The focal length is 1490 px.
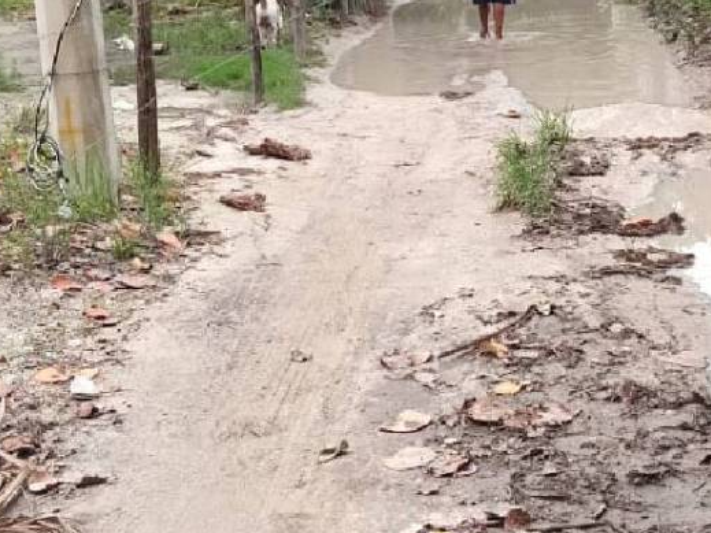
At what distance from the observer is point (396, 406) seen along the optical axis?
5.20m

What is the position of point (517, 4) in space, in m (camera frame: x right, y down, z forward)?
(2.20, -3.56, 20.20)

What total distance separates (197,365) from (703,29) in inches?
386

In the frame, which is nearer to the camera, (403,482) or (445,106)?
(403,482)

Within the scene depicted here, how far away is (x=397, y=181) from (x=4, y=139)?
2617 mm

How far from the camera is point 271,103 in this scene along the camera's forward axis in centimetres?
1157

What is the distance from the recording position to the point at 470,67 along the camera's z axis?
543 inches

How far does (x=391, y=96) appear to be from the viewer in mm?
12165

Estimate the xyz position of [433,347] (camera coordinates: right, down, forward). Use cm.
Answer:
(30, 31, 577)

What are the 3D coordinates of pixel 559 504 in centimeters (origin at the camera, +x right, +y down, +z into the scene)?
(58, 68, 430)

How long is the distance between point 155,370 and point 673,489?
6.94ft

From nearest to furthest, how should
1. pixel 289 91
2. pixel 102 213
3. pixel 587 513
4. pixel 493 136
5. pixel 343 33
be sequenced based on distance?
1. pixel 587 513
2. pixel 102 213
3. pixel 493 136
4. pixel 289 91
5. pixel 343 33

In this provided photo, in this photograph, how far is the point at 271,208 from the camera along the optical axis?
27.0 ft

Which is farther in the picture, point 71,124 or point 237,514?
point 71,124

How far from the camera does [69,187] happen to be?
7.64 m

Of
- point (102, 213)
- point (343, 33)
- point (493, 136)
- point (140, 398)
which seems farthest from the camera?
point (343, 33)

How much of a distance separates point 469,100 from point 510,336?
6.13 metres

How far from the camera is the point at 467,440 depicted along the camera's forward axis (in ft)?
15.7

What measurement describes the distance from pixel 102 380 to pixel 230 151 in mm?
4334

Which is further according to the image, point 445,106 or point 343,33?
point 343,33

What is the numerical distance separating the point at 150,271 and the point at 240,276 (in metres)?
0.42

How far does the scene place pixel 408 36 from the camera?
16737 mm

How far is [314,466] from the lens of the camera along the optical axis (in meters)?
4.72
